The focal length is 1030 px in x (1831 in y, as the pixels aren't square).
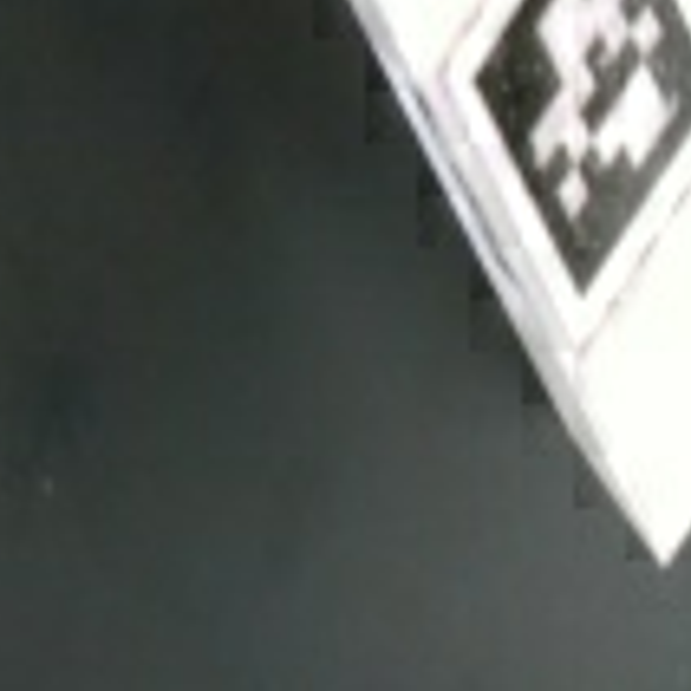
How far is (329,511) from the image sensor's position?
153 mm

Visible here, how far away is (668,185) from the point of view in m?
0.12

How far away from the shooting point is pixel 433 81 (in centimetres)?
11.7

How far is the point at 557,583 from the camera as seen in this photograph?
0.524 feet

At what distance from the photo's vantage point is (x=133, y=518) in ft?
0.49

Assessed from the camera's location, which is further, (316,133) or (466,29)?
(316,133)

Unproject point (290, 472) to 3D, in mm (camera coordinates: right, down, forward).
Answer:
(-8, 11, 151)

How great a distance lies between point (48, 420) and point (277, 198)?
3.7 cm

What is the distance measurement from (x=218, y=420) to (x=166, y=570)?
0.59 inches

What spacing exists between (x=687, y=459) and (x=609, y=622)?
4.0 cm

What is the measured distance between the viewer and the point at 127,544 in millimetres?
148

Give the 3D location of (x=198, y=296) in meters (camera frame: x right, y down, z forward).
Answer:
(-0.021, -0.004, 0.145)

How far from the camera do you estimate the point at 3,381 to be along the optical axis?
14.2cm

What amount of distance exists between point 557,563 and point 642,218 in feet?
0.15

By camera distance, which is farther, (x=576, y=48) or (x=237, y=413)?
(x=237, y=413)

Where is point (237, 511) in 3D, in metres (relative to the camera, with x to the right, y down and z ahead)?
(-0.016, 0.014, 0.150)

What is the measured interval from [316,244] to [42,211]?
39mm

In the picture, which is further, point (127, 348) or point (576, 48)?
point (127, 348)

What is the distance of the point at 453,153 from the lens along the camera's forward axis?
0.12m

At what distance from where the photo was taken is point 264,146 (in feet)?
0.47
